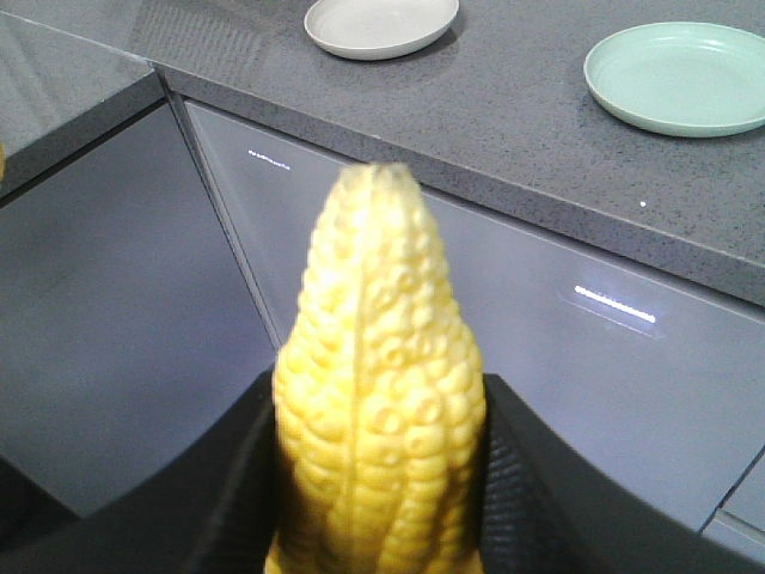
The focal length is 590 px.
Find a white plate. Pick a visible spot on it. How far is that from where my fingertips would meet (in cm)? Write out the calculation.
Where the fingertips would meet: pixel (383, 416), depth: about 12.0 cm
White plate: pixel (352, 29), depth: about 80.7 cm
Ahead = object depth - fingertip depth = 80.7 - 12.0 = 68.7 cm
Right of the fingertips: about -4.2 cm
Down from the fingertips: about -35.3 cm
Total distance = sqrt(ahead^2 + right^2 + down^2) = sqrt(68.7^2 + (-4.2)^2 + (-35.3)^2) = 77.4 cm
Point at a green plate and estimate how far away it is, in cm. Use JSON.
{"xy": [673, 78], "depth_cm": 63.3}
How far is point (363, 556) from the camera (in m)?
0.095
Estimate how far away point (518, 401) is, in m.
0.105
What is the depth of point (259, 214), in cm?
92.2
